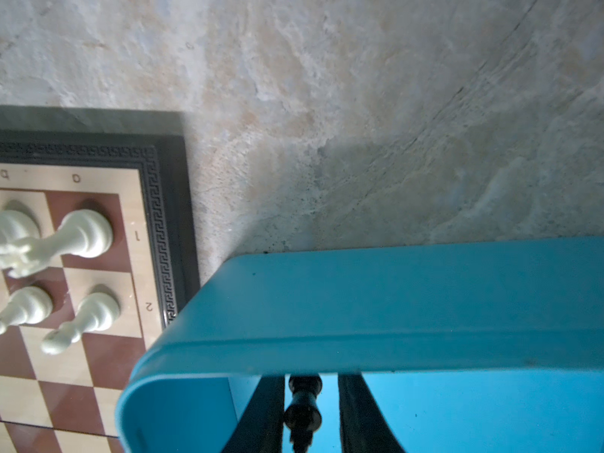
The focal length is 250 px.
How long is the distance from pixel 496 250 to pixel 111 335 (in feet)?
0.549

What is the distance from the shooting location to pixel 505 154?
9.2 centimetres

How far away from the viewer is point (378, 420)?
65 millimetres

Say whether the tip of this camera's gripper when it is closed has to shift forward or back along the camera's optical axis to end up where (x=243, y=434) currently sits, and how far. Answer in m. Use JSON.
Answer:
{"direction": "back", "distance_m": 0.035}

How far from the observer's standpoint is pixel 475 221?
100 millimetres

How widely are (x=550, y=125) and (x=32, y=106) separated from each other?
0.662 ft

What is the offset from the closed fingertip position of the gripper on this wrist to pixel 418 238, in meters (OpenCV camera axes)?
(0.046, -0.045, 0.010)

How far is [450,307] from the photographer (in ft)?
0.219

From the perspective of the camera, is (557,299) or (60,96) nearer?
(557,299)

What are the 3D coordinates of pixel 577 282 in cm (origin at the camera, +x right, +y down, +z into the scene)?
(7.8, 1.5, 7.0)

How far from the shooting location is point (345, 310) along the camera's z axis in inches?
2.79

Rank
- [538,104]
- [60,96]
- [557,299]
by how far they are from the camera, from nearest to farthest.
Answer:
1. [557,299]
2. [538,104]
3. [60,96]

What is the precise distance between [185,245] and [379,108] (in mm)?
95

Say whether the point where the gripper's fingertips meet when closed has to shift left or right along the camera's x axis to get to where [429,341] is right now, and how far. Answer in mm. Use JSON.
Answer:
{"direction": "right", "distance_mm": 27}

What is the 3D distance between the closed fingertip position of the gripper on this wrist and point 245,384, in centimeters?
5.9

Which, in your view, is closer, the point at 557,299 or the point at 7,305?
the point at 557,299

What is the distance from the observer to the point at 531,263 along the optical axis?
82 millimetres

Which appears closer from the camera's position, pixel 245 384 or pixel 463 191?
pixel 463 191

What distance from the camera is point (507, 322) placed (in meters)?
0.059

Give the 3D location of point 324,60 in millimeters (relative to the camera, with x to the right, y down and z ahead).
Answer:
(8, -56, 91)

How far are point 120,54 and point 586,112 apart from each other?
17.0 centimetres

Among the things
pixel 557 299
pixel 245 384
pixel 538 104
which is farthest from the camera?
pixel 245 384

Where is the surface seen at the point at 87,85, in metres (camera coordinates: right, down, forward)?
(-0.085, -0.053, 0.104)

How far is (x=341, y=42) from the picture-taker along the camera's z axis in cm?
8.8

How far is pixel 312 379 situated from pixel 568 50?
0.137 meters

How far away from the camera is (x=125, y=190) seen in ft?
0.329

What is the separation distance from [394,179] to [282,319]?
0.215 feet
